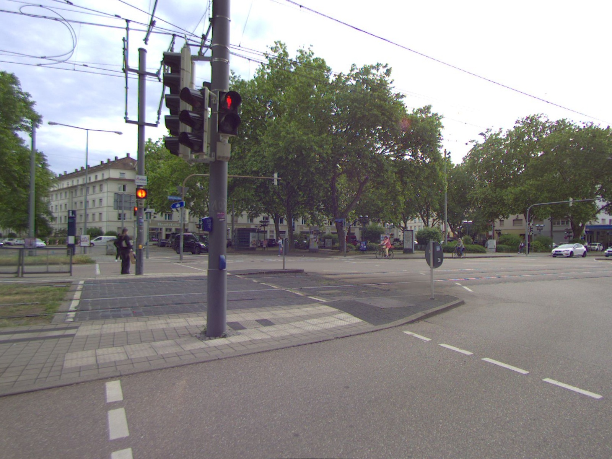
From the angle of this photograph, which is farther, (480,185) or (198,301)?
(480,185)

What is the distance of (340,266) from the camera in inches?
702

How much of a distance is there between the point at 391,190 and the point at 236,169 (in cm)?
1764

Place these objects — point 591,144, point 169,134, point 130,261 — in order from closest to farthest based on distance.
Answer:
point 169,134
point 130,261
point 591,144

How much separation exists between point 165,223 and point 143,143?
20.4 m

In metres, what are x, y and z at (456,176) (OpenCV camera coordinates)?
(30.18, -10.15, 74.96)

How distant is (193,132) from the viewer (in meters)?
4.94

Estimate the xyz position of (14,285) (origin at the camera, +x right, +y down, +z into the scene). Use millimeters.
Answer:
(-8187, 1503, 10768)

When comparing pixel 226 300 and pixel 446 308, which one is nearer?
pixel 446 308

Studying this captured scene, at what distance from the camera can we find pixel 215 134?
196 inches

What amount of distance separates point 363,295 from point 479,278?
5.95m

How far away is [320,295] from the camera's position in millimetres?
8954

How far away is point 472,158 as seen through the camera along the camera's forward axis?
7340cm

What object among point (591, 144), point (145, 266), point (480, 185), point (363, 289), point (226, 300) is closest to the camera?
point (226, 300)

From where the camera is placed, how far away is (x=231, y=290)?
9869 mm

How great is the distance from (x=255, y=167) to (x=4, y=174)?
65.8ft

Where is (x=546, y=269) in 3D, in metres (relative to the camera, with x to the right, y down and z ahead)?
(10.74, 1.73, 16.57)

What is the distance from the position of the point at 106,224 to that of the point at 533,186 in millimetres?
80782

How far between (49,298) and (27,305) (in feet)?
1.75

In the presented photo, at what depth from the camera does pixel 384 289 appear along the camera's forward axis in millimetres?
10291

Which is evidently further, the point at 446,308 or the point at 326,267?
the point at 326,267

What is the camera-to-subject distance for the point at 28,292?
9.34 meters

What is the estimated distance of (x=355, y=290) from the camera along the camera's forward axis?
390 inches
